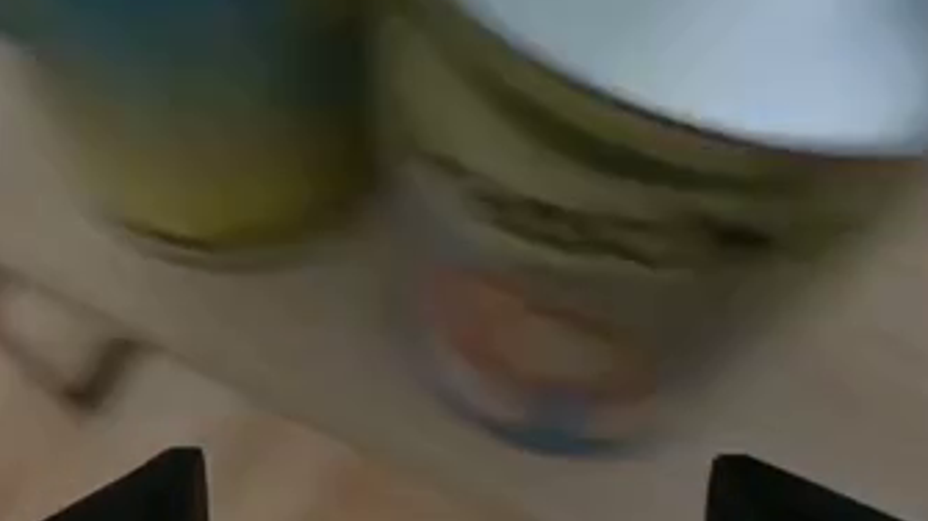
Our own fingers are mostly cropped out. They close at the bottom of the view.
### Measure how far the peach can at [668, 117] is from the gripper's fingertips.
I estimate 5.5 cm.

